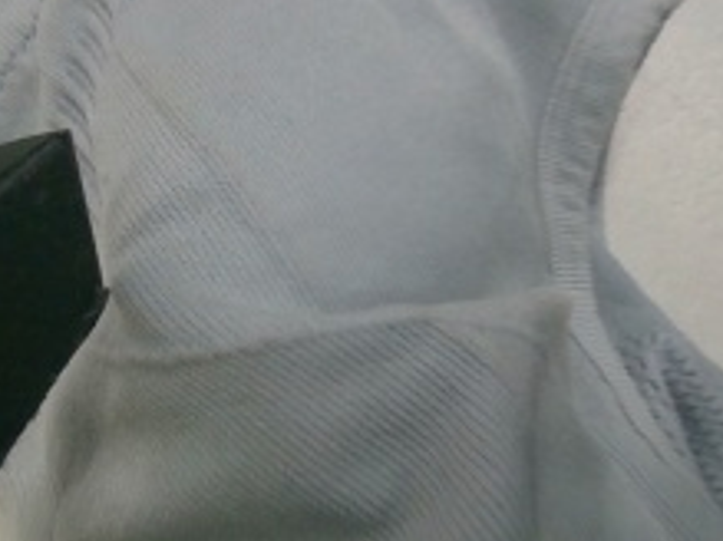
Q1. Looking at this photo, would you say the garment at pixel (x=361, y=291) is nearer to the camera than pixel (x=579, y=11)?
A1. yes

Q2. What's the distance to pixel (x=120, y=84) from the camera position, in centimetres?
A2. approx. 11.5 centimetres

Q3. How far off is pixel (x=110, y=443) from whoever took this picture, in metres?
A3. approx. 0.096 metres

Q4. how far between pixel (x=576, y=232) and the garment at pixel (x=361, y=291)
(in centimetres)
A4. approx. 6.1 centimetres

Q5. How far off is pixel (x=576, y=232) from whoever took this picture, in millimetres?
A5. approx. 136 millimetres

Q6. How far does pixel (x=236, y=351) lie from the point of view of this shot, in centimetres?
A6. approx. 8.8 centimetres

